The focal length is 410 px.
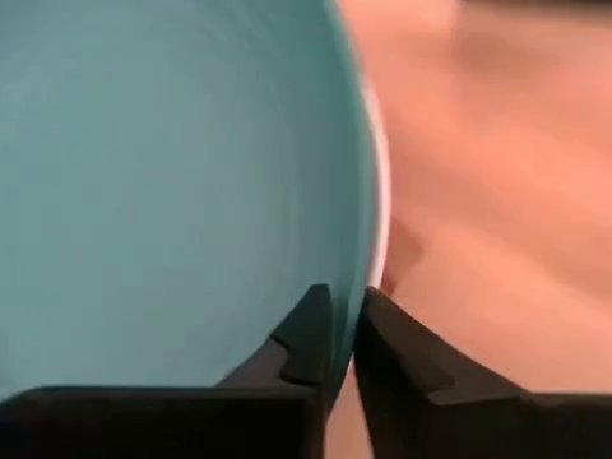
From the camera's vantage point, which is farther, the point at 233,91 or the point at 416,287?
the point at 416,287

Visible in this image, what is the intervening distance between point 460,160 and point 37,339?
175mm

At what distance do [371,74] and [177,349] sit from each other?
151mm

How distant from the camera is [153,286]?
13.9 centimetres

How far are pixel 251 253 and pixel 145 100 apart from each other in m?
0.068

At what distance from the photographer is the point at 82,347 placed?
0.142m

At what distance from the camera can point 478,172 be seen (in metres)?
0.162

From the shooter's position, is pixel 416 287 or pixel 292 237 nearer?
pixel 292 237

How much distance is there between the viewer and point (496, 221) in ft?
0.503

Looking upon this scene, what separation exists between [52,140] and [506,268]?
0.566ft

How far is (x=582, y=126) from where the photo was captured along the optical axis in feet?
0.504

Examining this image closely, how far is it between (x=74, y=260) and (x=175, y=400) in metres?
0.134

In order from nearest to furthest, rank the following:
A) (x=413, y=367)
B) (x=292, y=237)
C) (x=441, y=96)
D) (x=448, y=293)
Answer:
(x=413, y=367)
(x=292, y=237)
(x=448, y=293)
(x=441, y=96)

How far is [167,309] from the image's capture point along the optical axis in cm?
13.7

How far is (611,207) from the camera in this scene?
14.2 centimetres

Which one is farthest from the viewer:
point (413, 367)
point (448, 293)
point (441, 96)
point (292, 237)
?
point (441, 96)

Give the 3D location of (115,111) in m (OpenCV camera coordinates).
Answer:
(-0.069, -0.043, 0.146)

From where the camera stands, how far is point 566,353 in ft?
0.439

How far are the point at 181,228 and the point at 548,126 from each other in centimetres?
14.0

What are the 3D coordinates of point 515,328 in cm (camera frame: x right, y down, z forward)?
(7.0, 3.3, 14.0)

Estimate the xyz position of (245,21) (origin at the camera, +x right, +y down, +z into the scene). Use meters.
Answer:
(-0.020, -0.069, 0.136)

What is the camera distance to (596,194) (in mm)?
145

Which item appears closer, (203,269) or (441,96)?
(203,269)
